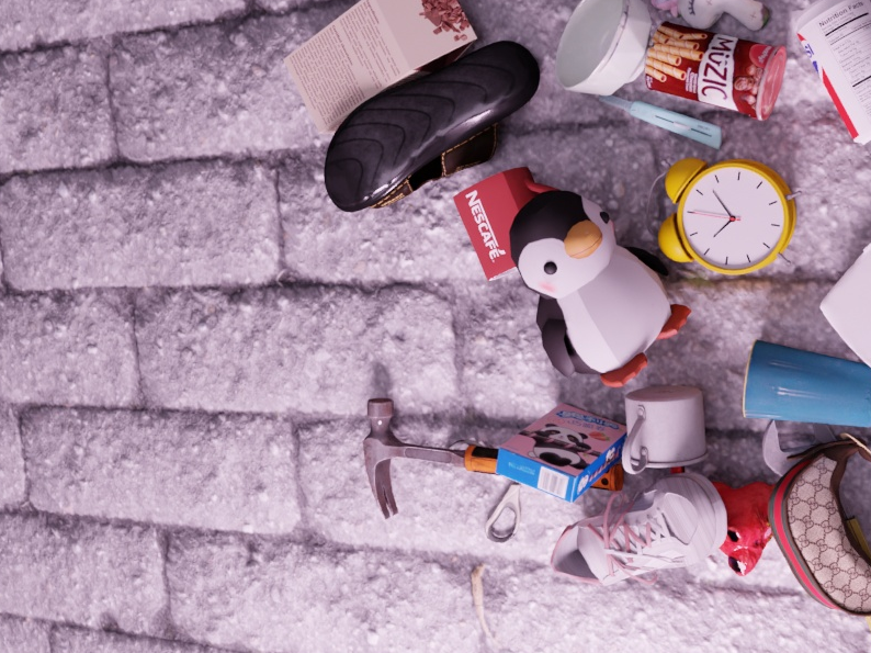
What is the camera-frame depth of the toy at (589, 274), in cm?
99.9
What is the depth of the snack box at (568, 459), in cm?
103.9
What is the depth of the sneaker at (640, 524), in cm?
101.5
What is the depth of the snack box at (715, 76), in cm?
97.0
